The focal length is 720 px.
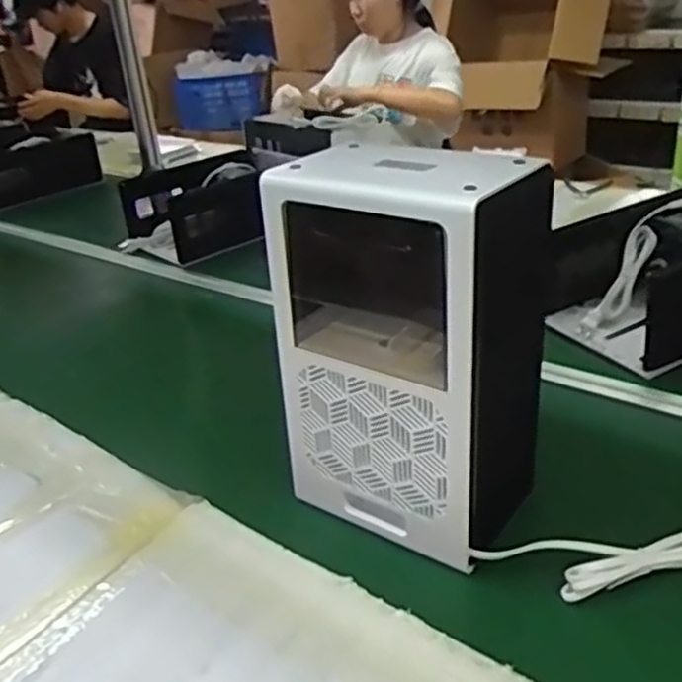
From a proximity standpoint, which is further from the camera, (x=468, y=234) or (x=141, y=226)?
(x=141, y=226)

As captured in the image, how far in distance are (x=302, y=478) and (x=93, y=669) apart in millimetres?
254

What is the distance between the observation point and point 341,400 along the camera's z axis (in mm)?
657

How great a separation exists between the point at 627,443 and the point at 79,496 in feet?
1.90

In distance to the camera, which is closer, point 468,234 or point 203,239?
point 468,234

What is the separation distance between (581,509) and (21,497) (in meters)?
0.58

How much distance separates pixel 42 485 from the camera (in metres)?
0.80

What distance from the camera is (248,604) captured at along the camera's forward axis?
631 mm

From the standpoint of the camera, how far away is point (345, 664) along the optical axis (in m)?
0.56

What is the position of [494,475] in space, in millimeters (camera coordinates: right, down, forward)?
(157, 137, 736)

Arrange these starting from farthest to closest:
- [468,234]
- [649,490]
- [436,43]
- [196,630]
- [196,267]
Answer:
[436,43] > [196,267] > [649,490] > [196,630] > [468,234]

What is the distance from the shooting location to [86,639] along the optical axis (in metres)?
0.62

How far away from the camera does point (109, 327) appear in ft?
4.52

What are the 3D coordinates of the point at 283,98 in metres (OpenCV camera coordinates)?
(-0.169, -0.709, 2.112)

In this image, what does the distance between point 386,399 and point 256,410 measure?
1034mm

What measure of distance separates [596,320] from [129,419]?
98.9 cm

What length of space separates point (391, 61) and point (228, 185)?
894 mm

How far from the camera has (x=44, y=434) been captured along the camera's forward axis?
875 millimetres

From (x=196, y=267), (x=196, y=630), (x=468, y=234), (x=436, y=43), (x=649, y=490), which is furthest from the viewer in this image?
(x=436, y=43)

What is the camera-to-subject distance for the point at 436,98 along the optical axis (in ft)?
6.01

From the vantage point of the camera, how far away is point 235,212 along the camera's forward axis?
143.6cm

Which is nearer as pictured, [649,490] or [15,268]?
[649,490]

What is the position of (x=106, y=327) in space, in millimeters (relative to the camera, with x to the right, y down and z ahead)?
(-448, -25, 1377)
